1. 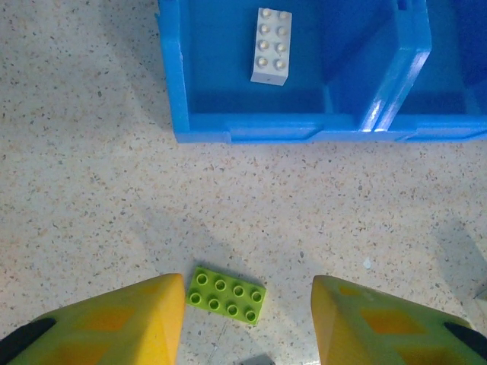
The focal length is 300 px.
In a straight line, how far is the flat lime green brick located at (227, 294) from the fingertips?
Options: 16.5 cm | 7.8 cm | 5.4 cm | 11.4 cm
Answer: 16.5 cm
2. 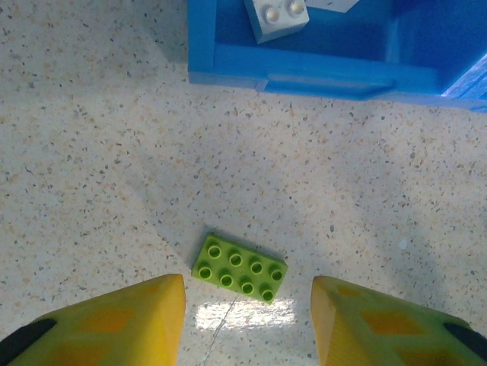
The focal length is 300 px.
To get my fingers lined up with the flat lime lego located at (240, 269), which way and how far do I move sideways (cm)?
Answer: 0.5 cm left
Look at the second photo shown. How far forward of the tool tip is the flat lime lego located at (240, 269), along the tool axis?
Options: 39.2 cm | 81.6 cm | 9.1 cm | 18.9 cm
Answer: 9.1 cm
